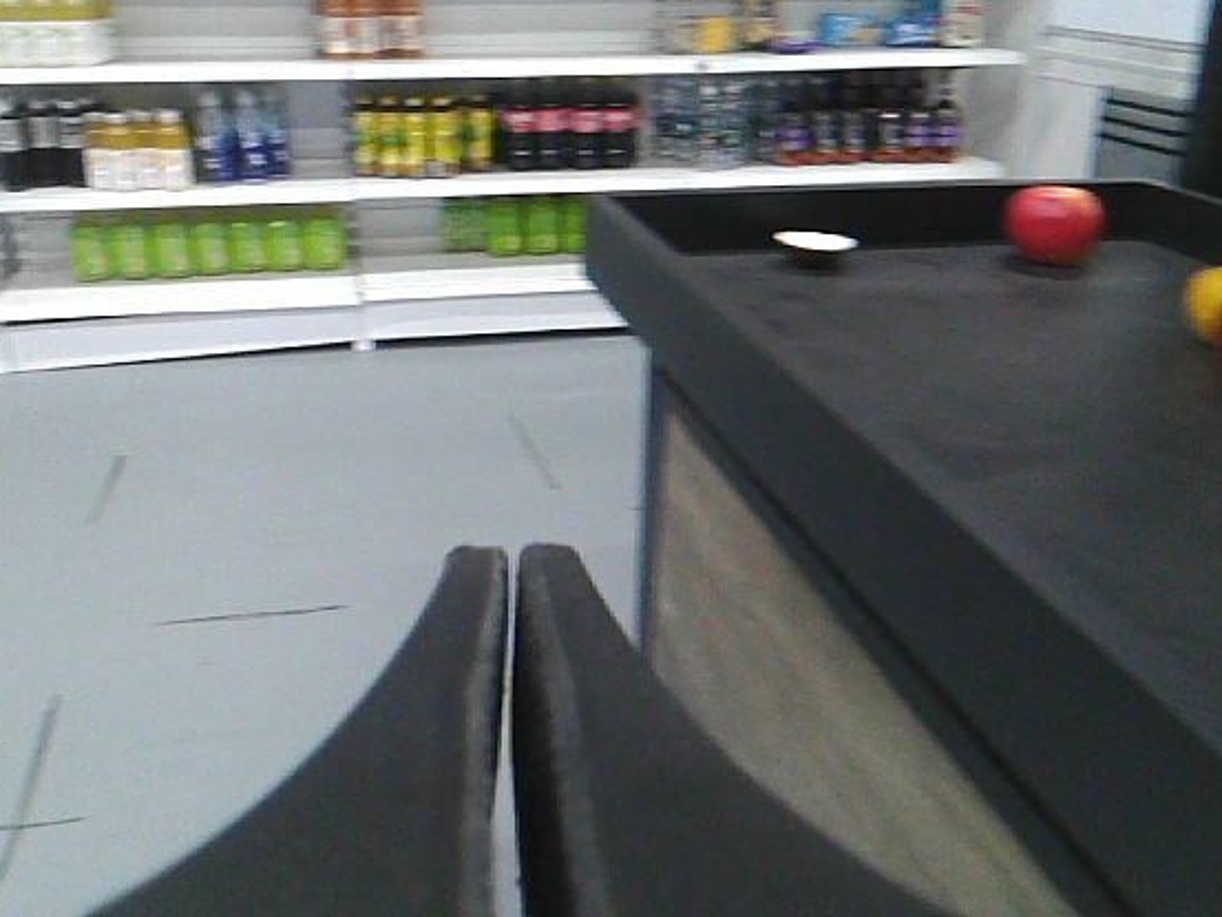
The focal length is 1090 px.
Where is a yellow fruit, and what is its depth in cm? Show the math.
Position in the image: (1205, 286)
Endpoints: (1202, 270), (1202, 339)
Apparent size = 339 - 270 = 69 px
Real size ≈ 6.3 cm
Depth = focal length × real size / apparent size = 1090 × 6.3 / 69 = 99.5 cm
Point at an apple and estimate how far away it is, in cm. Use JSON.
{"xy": [1052, 222], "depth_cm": 121.9}
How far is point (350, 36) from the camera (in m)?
2.758
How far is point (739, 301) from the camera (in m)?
1.115
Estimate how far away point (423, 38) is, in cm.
297.4
